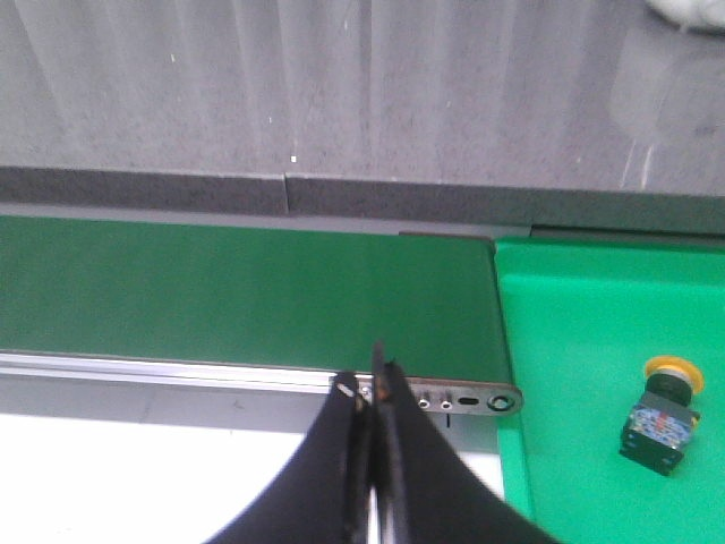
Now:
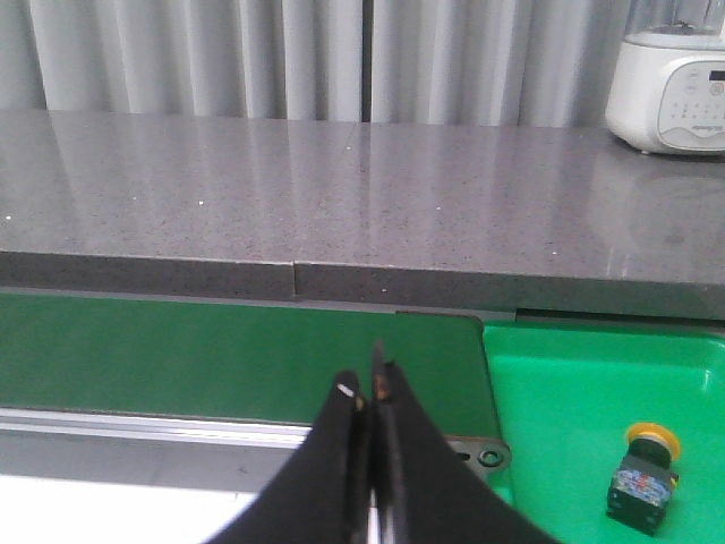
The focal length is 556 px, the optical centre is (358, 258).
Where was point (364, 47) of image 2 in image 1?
out of view
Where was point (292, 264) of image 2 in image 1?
[283, 178]
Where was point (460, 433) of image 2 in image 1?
[468, 378]
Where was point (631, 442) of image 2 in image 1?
[650, 376]
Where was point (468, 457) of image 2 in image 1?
[477, 402]
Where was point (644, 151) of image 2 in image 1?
[681, 27]
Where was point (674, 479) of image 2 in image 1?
[696, 419]
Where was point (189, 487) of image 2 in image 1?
[182, 425]
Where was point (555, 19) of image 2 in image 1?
out of view
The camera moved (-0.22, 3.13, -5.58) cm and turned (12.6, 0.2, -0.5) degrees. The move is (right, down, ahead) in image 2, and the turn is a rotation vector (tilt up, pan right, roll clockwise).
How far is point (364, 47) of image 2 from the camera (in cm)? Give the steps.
Same point in image 1: out of view, so can't triangulate
Depth by eye ~ 108.2 cm
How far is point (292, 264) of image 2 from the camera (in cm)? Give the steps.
Same point in image 1: (283, 178)
Lens distortion: small
Without the rotation = (283, 178) rotated by (-12.6, -0.2, 0.5) degrees = (282, 300)
Disparity in y = 300 - 264 = 36 px
Pixels from centre = 300 - 258 = 42 px
Depth = (focal length * move down - pixels from centre * move ahead) / disparity = (556 * 3.13 - 42 * (-5.58)) / 36 = (1740.28 - (-234.36)) / 36 = 1974.64 / 36 = 54.9 cm
